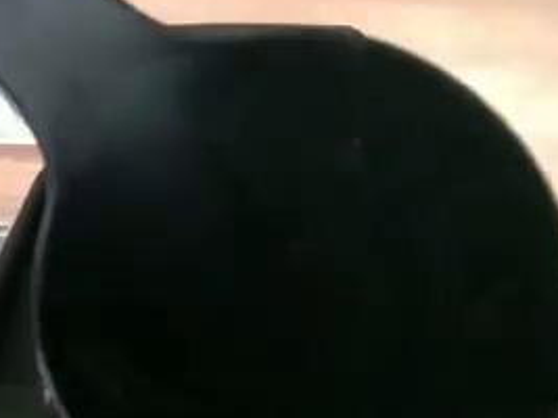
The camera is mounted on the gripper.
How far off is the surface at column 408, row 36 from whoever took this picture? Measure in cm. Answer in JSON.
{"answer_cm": 45.8}
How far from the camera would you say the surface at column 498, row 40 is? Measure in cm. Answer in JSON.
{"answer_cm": 44.7}
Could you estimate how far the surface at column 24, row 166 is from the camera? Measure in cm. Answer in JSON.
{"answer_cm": 49.8}
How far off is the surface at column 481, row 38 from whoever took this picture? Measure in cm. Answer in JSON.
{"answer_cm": 44.9}
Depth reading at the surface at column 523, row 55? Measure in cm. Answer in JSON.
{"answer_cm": 44.3}
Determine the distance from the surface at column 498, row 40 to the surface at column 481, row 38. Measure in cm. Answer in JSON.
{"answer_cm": 0.9}
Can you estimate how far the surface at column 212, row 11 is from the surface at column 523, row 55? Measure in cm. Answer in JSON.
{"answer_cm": 20.1}
